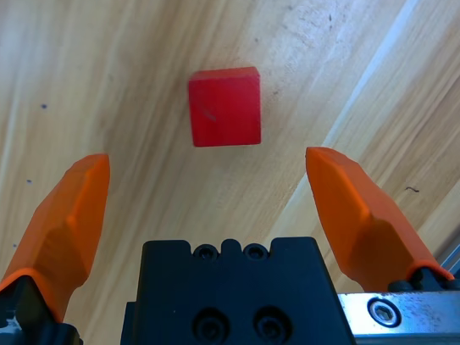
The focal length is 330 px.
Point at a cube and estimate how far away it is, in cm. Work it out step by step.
Location: (224, 108)
Edge pixels: (190, 108), (260, 105)
Span in the image = sqrt((260 - 190)^2 + (108 - 105)^2) = 70 px
Physical span ≈ 3.9 cm
Depth = focal length * physical span / span in the image = 330 * 3.9 / 70 = 18.4 cm
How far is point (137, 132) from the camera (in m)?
0.24
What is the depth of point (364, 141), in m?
0.22
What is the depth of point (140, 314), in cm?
6.5
